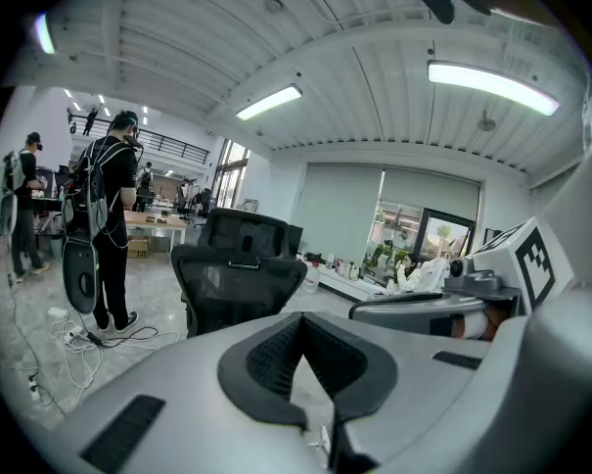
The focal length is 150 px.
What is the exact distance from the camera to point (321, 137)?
104.23 inches

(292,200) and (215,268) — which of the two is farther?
(292,200)

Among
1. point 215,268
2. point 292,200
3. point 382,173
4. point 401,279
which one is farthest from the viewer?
point 292,200

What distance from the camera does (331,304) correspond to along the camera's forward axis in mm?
2300

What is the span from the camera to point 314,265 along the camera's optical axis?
266.4cm

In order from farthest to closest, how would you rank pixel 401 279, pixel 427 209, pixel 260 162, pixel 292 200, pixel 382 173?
pixel 260 162, pixel 292 200, pixel 382 173, pixel 427 209, pixel 401 279

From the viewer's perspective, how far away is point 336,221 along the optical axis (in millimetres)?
2941

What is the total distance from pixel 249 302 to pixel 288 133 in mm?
3286

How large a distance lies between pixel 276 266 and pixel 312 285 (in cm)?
218.9

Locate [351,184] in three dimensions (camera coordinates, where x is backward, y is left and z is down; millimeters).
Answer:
(-2788, -1119, -1065)

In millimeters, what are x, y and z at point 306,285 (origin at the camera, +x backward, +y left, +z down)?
(-2595, -193, 882)

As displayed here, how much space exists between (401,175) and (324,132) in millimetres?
1658

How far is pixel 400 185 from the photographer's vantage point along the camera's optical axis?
2285 mm

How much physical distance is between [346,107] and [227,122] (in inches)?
95.90

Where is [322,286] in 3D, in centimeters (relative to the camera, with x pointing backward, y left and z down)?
(-283.0, -52.5, 99.0)

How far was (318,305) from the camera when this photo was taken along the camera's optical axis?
86.83 inches

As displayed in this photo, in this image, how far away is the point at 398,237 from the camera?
91.76 inches

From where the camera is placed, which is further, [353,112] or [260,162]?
[260,162]

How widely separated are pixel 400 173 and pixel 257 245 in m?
2.989

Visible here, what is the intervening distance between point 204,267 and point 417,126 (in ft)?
9.236

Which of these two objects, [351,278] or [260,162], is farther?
[260,162]

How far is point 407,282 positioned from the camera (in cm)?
137.1

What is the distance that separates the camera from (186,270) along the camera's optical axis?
0.463 m
